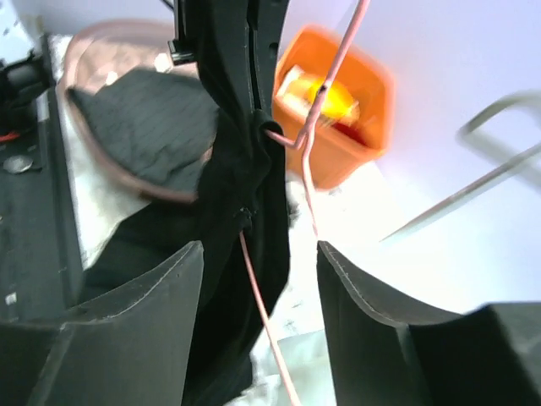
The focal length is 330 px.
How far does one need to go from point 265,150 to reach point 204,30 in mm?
84

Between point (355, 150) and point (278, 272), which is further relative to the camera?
point (355, 150)

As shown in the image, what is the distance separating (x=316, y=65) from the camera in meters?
0.915

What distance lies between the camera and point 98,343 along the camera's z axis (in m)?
0.060

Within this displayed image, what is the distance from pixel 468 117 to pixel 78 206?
785 mm

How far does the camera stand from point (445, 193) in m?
0.769

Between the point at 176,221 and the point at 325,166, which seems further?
the point at 325,166

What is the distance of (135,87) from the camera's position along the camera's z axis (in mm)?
646

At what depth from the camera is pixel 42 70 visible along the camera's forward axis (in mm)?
484

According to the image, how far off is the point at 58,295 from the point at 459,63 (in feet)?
2.861

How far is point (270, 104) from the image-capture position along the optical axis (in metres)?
0.244

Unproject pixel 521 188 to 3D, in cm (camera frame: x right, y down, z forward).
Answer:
(48.6, -3.2, 63.9)

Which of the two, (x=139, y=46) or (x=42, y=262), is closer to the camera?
(x=42, y=262)

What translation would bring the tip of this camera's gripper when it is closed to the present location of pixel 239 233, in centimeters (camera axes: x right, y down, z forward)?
(-1.9, 0.2, 10.3)

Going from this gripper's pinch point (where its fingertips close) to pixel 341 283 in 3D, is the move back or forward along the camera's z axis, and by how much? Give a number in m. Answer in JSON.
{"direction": "back", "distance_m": 0.053}

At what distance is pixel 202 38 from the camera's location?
0.701 feet

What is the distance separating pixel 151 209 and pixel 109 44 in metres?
0.362

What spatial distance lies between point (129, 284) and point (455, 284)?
83.1cm

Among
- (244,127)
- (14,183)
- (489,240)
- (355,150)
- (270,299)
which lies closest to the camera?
(244,127)

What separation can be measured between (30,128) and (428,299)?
2.864 ft

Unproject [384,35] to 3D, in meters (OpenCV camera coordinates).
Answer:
(0.296, -0.450, 0.873)

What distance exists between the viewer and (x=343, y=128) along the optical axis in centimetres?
74.3

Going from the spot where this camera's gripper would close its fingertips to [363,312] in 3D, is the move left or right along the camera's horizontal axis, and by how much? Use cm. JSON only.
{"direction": "right", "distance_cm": 2.6}

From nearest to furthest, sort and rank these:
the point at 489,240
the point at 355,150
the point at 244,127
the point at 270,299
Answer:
1. the point at 244,127
2. the point at 270,299
3. the point at 355,150
4. the point at 489,240

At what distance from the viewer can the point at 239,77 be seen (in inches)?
8.78

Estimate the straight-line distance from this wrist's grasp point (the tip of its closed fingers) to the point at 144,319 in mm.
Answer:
74

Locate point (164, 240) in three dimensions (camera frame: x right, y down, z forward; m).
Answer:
(-0.174, 0.057, 0.532)
